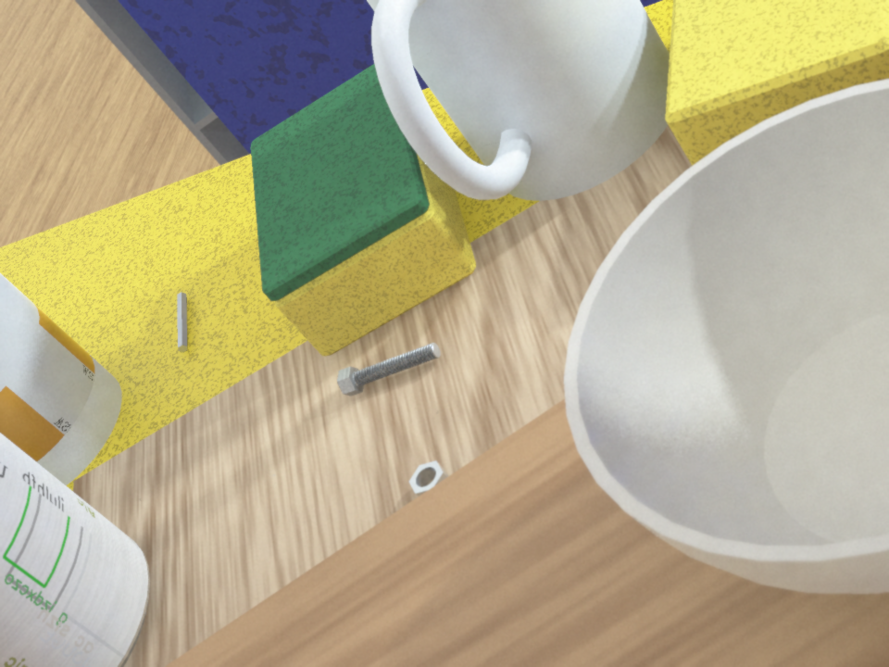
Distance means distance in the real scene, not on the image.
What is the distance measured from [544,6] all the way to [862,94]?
119 millimetres

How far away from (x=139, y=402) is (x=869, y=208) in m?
0.279

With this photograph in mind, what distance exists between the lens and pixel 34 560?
376 millimetres

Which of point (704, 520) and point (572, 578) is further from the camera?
point (572, 578)

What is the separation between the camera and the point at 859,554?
22.6 cm

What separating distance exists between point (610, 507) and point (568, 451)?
0.024 meters

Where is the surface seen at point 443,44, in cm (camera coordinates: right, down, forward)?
(0.0, -8.4, 39.8)

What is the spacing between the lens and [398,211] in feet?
1.358

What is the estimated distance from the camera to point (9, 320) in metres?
0.459

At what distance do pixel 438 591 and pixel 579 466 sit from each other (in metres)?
0.047

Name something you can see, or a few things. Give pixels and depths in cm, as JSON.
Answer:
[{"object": "bolt", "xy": [358, 378], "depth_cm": 42.2}]

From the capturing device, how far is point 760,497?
0.968ft

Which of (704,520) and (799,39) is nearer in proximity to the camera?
(704,520)

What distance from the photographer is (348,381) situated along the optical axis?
1.383 feet

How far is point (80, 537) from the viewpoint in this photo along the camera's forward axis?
0.393m

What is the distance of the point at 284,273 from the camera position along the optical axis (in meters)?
0.425

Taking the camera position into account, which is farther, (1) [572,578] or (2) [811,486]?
(1) [572,578]

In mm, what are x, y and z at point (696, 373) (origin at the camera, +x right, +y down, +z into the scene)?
(58, 9, 313)
